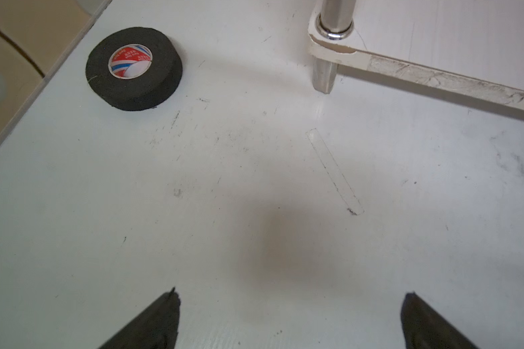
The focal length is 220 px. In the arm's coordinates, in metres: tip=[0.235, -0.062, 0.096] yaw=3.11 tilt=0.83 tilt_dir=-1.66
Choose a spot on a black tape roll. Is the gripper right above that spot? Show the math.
Black tape roll: pixel (134, 84)
Where the gripper would land: (283, 288)
Gap right in the picture ≈ -0.147 m
Gap up in the picture ≈ 0.170 m
Picture right, in the arm's axes = (cos(yaw), sin(yaw)) = (cos(3.11), sin(3.11)) = (-1.000, 0.032)
Picture up, in the arm's axes = (-sin(yaw), cos(yaw)) = (-0.032, -1.000)
Move = gap right × picture right + gap up × picture up = -0.147 × (-1.000, 0.032) + 0.170 × (-0.032, -1.000) = (0.142, -0.175) m
New position = tip + move = (0.235, -0.062) + (0.142, -0.175) = (0.377, -0.237) m
Distance to move = √(0.142² + (-0.175)²) = 0.225 m
Lined up (within 0.02 m)? 0.225 ≥ 0.02, so no
